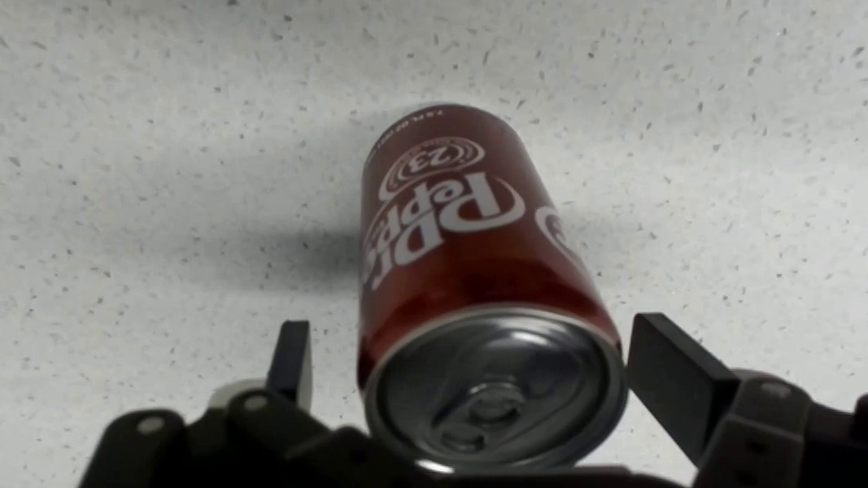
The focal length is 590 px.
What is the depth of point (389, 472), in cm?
8.6
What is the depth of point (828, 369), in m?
0.260
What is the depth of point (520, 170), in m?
0.158
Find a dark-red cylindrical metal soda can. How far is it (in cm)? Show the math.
Location: (493, 368)
Endpoints: (360, 287), (595, 287)
Span in pixels = 595 − 360 = 235 px
Physical span ≈ 5.1 cm
Depth = focal length × physical span ÷ span in pixels = 590 × 5.1 ÷ 235 = 12.8 cm
